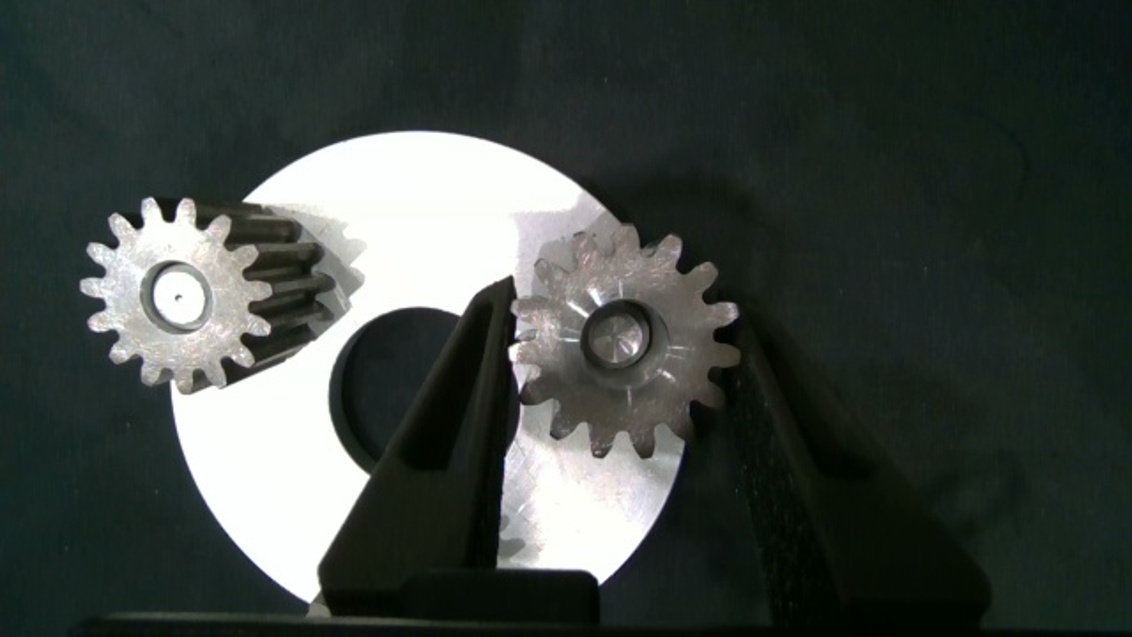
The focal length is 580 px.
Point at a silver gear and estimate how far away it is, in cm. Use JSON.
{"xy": [619, 345], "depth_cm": 10.8}
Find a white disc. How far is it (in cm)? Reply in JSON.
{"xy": [434, 209], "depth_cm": 13.6}
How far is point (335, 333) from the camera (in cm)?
14.2
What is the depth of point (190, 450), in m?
0.152
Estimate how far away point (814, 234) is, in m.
0.141
